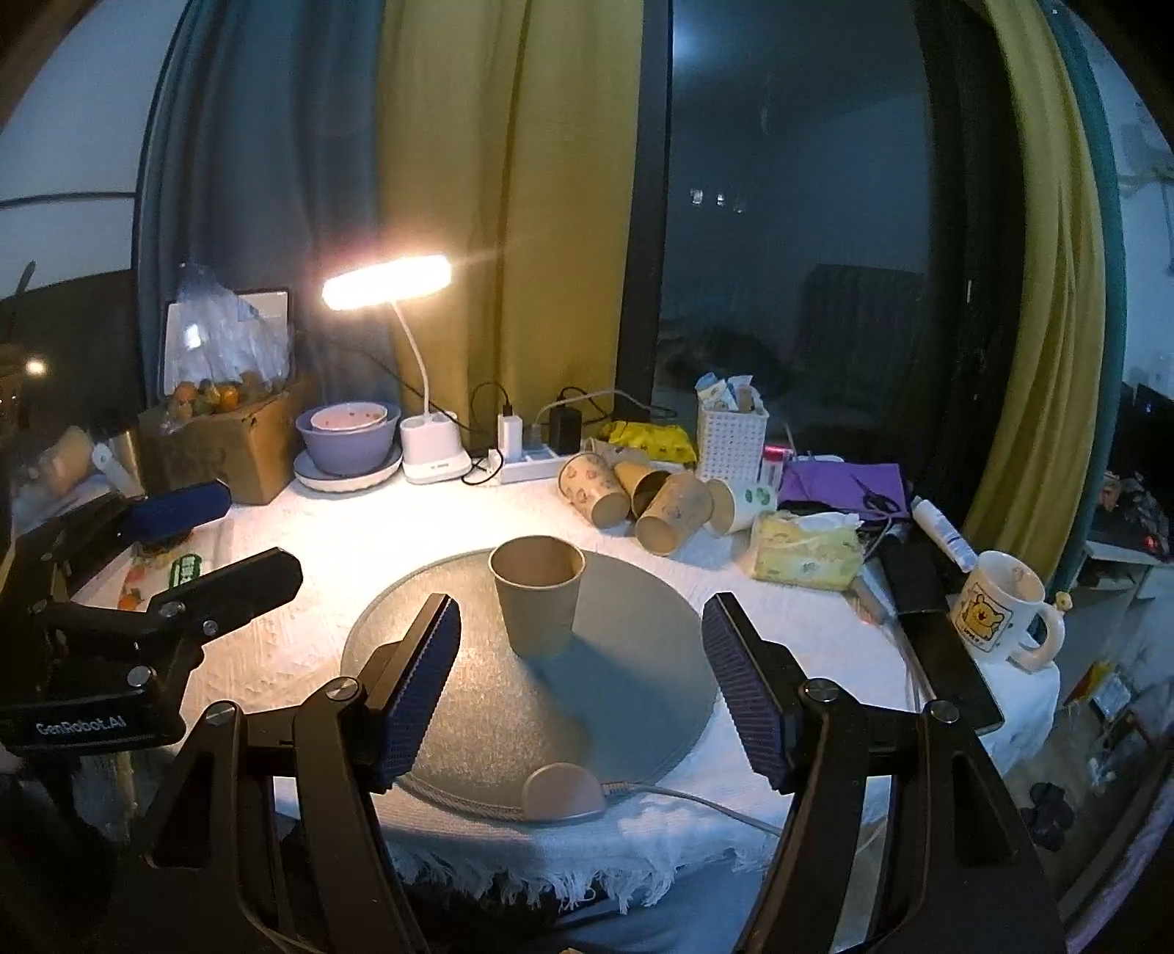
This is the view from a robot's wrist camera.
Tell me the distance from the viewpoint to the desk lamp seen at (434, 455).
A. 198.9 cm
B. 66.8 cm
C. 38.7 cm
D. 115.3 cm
B
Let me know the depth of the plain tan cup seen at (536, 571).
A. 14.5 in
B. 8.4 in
A
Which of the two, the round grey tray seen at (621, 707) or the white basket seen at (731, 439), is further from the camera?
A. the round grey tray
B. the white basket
B
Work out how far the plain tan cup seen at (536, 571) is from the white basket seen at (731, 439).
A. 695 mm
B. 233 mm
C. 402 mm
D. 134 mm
C
